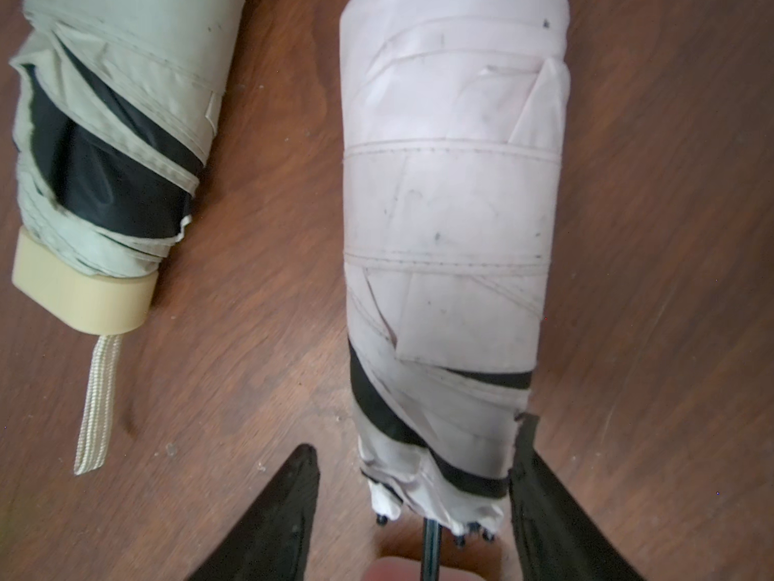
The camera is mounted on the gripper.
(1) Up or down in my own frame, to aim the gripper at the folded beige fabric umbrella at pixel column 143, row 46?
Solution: Up
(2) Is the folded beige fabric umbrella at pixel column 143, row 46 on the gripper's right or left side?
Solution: Left
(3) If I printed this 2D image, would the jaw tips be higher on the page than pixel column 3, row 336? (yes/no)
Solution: No
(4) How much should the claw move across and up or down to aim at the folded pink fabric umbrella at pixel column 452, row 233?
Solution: 0.7 cm right, then 5.8 cm up
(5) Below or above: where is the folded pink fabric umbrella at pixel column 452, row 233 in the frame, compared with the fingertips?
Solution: Above
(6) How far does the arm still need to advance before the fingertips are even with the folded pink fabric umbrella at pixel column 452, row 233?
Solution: 1.7 cm
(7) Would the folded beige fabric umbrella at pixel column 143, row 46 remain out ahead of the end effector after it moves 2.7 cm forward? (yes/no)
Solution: Yes
